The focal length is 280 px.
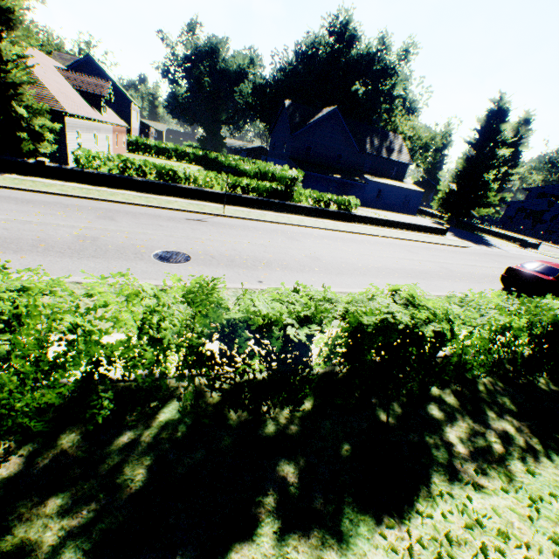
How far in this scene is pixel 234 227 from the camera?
45.0ft

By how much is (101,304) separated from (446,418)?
5668mm

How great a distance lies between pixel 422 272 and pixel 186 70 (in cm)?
7609

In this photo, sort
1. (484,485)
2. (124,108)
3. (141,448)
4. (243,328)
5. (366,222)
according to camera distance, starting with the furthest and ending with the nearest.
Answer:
1. (124,108)
2. (366,222)
3. (484,485)
4. (141,448)
5. (243,328)

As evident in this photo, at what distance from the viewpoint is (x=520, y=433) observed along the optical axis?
4.80 meters

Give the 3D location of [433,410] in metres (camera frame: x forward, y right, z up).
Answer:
(4.89, 2.70, -2.30)

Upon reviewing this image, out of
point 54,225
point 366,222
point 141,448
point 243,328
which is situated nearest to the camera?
point 243,328

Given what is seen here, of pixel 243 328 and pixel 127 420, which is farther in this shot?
pixel 127 420

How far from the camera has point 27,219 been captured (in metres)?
9.22

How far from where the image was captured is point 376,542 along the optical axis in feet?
9.62

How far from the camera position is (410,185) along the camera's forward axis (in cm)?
4247

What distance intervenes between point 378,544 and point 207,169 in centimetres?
4477

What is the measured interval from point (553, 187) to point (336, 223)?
59652mm

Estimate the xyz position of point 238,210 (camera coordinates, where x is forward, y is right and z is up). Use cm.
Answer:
(1744, -259, 433)

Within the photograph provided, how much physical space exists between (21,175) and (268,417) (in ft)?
59.9

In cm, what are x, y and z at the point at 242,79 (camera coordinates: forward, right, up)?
(6372, -846, 4550)

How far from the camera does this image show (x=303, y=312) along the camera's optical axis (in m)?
3.44

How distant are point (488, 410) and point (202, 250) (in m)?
8.83

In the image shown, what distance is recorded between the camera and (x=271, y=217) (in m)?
17.3

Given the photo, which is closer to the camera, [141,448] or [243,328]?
[243,328]

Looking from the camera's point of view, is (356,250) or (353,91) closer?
(356,250)

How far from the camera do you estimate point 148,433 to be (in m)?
3.51

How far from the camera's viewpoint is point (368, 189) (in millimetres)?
38375
